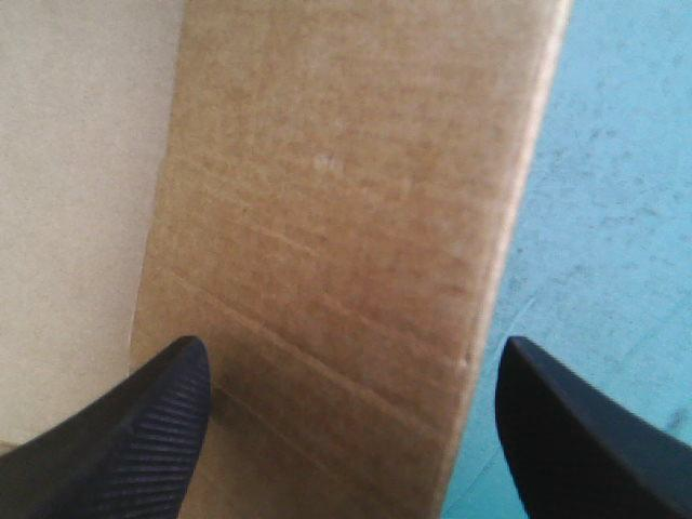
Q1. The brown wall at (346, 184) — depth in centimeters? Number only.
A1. 10.6

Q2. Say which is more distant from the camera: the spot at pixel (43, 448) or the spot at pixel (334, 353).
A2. spot at pixel (334, 353)

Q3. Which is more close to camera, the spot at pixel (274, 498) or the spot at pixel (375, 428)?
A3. spot at pixel (375, 428)

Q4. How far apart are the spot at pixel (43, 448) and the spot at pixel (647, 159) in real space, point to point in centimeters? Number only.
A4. 19.5

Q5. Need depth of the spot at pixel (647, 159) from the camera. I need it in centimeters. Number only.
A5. 18.9

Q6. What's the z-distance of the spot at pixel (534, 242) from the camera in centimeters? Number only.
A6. 19.3

